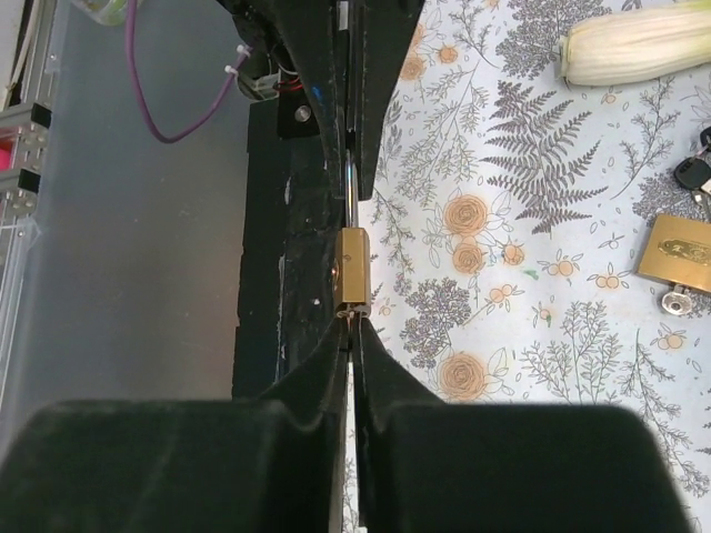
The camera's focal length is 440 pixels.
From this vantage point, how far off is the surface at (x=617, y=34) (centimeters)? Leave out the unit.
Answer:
34.7
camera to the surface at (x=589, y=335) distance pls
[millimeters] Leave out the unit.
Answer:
351
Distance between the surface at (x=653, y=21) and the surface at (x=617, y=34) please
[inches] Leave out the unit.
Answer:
1.0
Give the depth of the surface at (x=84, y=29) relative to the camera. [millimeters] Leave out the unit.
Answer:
688
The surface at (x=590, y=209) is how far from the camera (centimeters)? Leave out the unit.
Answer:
36.9
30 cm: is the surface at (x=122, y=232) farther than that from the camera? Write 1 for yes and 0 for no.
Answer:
1
